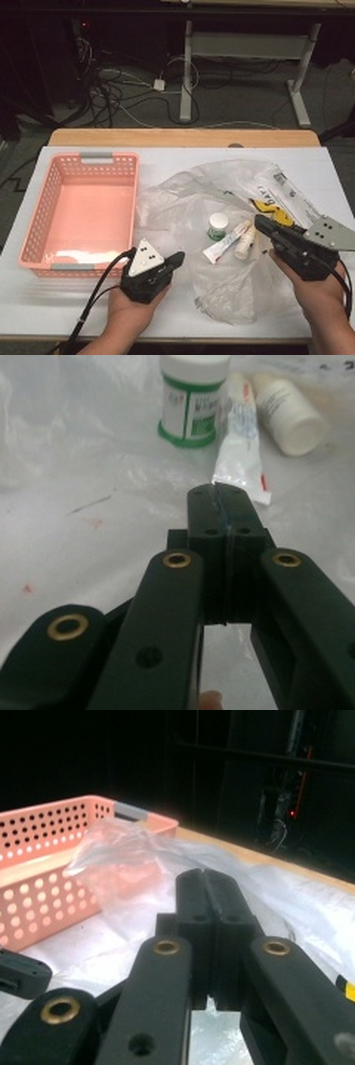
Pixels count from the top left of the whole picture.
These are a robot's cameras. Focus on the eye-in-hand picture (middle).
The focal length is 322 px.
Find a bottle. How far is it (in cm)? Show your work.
Pixel: (289, 416)
Edges: (265, 425), (303, 397)
Apparent size = √((303 - 265)² + (425 - 397)²) = 47 px
Physical size ≈ 3.1 cm
Depth = focal length · physical size / apparent size = 322 · 3.1 / 47 = 21.2 cm
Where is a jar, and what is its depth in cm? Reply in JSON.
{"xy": [193, 394], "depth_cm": 18.3}
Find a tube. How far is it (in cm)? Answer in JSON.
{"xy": [239, 444], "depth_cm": 19.7}
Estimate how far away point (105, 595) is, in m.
0.132
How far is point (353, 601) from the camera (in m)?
0.145
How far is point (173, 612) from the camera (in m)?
0.062
